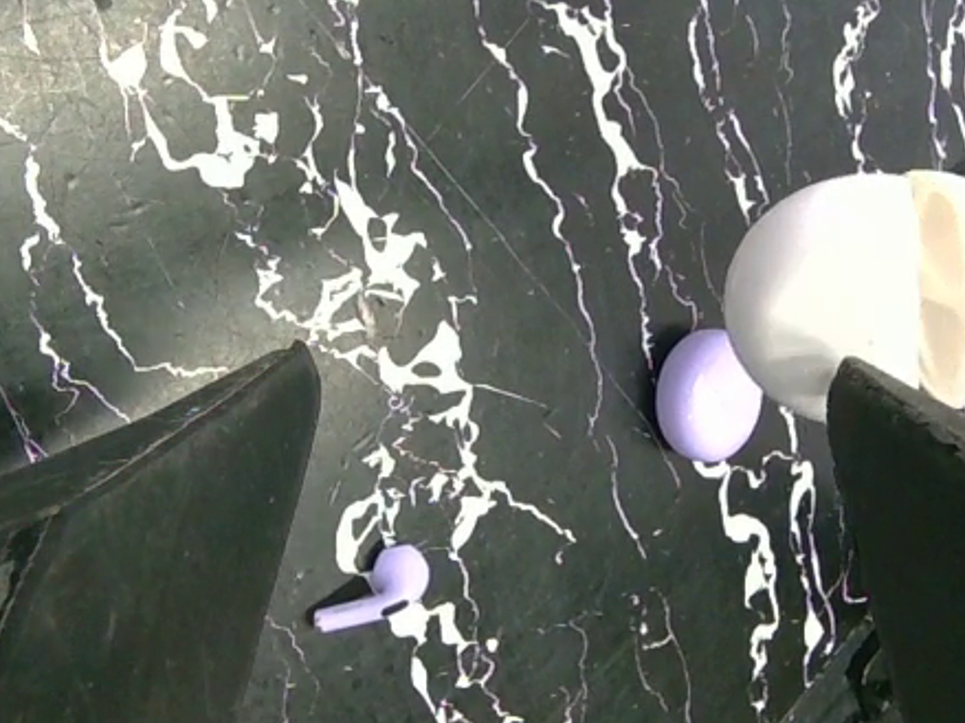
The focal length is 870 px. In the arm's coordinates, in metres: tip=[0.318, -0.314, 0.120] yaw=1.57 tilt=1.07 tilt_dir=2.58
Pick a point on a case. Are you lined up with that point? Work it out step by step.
Case: at (847, 293)
Spot straight below the gripper: (294, 325)
Offset right in the image ≈ 0.024 m
Offset up in the image ≈ 0.015 m
Image right, in the arm's axes = (cos(yaw), sin(yaw)) = (cos(1.57), sin(1.57)) = (0.001, 1.000)
Image up, in the arm's axes = (-sin(yaw), cos(yaw)) = (-1.000, 0.001)
Move = offset right · image right + offset up · image up = 0.024 · (0.001, 1.000) + 0.015 · (-1.000, 0.001) = (-0.015, 0.024) m
New position = tip + move = (0.318, -0.314) + (-0.015, 0.024) = (0.303, -0.290) m
Length of the move = √((-0.015)² + 0.024²) = 0.028 m
Lined up (within 0.02 m)? 0.028 ≥ 0.02, so no
